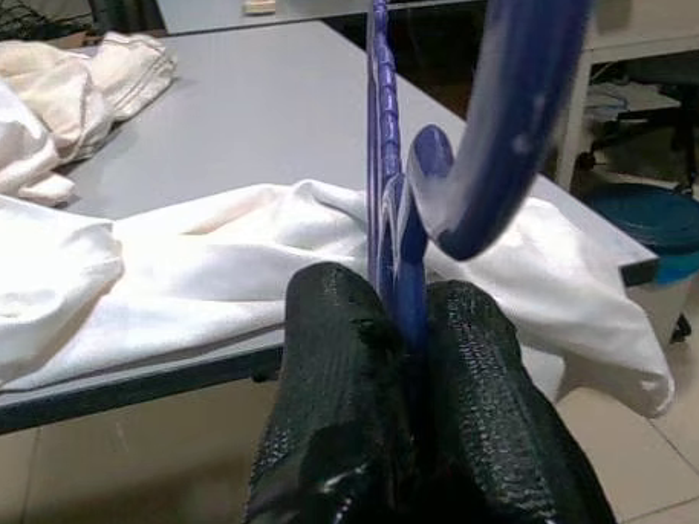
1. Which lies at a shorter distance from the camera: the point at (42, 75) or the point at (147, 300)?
The point at (147, 300)
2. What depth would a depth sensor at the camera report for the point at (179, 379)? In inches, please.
11.1in
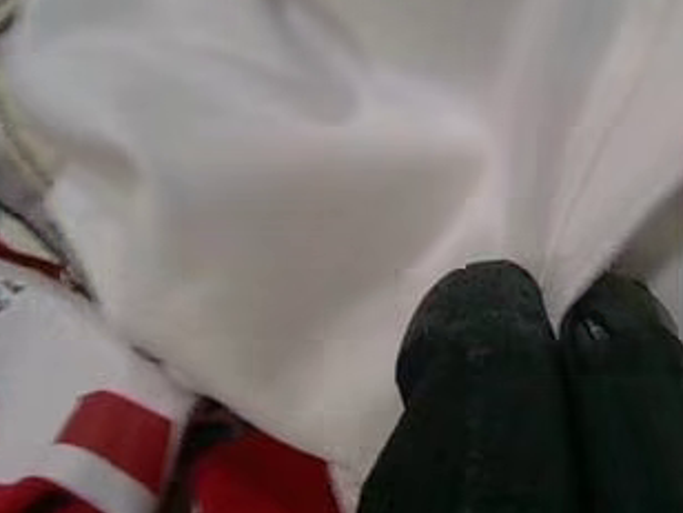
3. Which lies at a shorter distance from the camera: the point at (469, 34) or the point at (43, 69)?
The point at (469, 34)
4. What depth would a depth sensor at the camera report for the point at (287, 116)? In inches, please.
5.2in
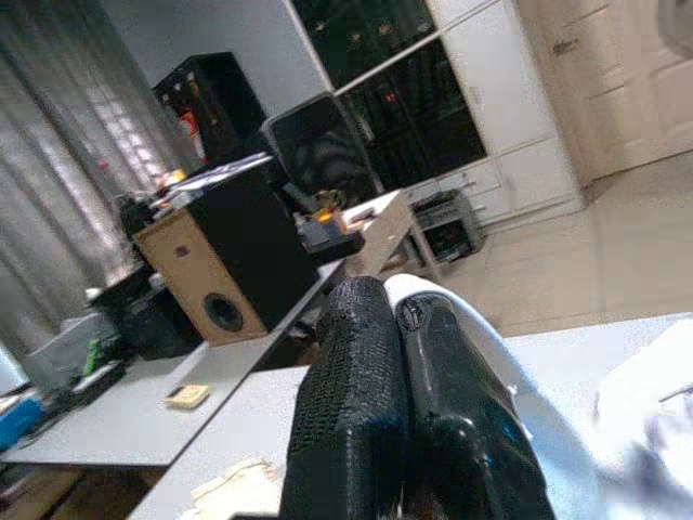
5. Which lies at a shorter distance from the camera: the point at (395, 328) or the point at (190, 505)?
The point at (395, 328)
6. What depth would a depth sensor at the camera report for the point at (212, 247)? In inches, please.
38.0in
